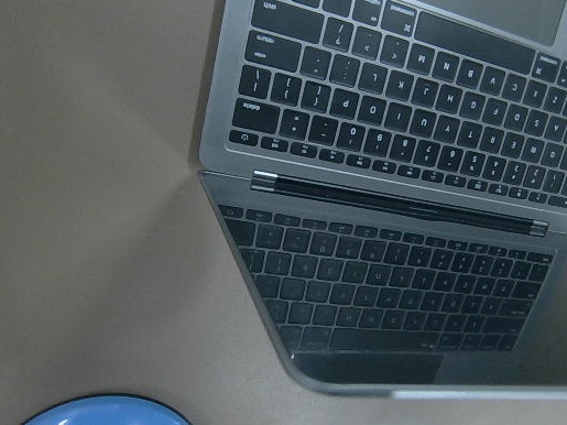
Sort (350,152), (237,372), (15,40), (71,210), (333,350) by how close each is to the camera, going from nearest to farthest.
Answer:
(333,350) < (15,40) < (71,210) < (350,152) < (237,372)

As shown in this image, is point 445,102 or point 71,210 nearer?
point 71,210

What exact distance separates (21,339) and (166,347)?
0.084 metres

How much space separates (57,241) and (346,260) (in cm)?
17.5

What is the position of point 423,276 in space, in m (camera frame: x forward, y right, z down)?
(0.218, 0.061, 0.028)

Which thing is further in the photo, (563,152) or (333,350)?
(563,152)

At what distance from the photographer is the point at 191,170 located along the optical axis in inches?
12.13

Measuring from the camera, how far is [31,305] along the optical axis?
0.303 meters

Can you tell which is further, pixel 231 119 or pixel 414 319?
pixel 231 119

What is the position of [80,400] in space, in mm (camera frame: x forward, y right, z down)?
(324, -127, 118)

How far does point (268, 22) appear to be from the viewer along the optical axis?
0.290 metres

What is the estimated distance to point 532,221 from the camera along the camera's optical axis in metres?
0.380

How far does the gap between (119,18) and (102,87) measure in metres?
0.037

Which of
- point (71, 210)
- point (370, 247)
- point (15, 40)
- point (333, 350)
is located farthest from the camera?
point (71, 210)

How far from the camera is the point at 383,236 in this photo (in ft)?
0.893

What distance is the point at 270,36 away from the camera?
292mm

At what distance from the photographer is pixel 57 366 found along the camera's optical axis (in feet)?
1.040

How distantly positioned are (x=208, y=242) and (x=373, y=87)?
14.0 centimetres

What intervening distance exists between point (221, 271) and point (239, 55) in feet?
0.434

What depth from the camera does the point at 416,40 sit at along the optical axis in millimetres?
316

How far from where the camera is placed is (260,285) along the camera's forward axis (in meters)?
0.170

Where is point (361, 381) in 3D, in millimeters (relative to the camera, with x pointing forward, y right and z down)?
(128, 20, 43)

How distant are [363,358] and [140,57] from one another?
21.5 cm
